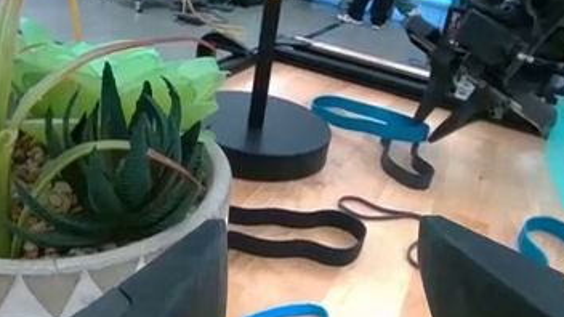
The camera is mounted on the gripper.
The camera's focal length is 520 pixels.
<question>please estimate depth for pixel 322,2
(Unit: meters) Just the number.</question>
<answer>4.72</answer>
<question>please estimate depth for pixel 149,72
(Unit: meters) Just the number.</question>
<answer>0.19</answer>
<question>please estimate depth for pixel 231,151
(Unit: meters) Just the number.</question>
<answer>0.44</answer>
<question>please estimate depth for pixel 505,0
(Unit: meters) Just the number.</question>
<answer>0.54</answer>
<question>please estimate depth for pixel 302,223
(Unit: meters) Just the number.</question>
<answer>0.40</answer>
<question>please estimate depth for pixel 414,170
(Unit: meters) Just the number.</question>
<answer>0.52</answer>
